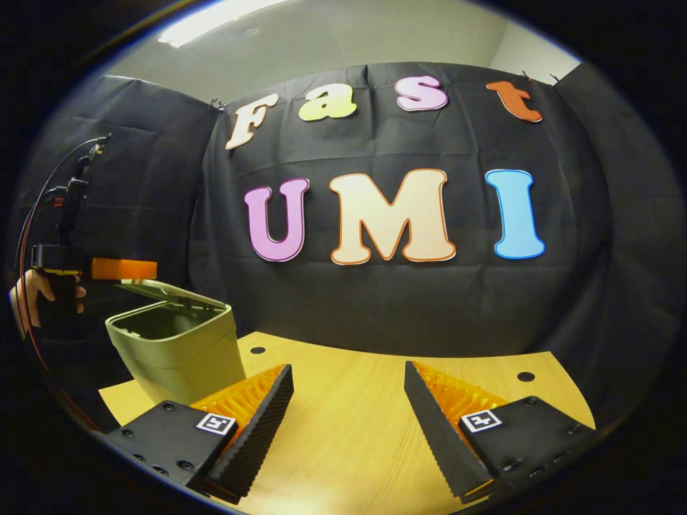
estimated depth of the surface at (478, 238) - 576 mm
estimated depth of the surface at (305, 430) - 342 mm
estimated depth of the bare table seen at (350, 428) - 351 mm
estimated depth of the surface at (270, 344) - 767 mm
